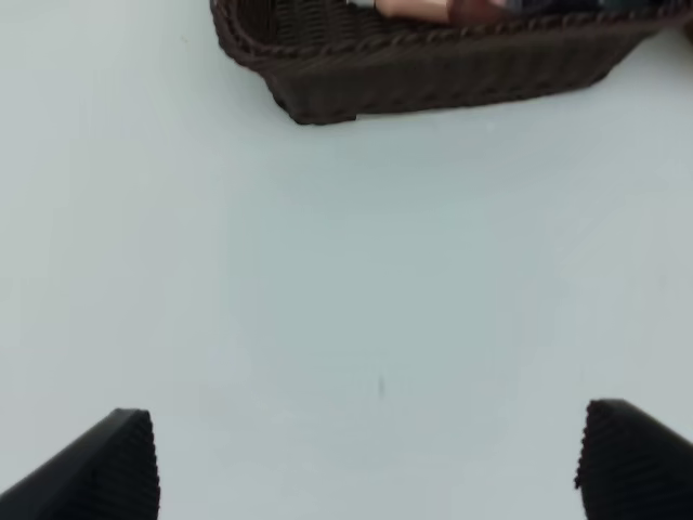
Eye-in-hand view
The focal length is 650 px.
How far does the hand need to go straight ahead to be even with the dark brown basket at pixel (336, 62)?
approx. 29.6 centimeters
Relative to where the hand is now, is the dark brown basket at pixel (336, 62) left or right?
left
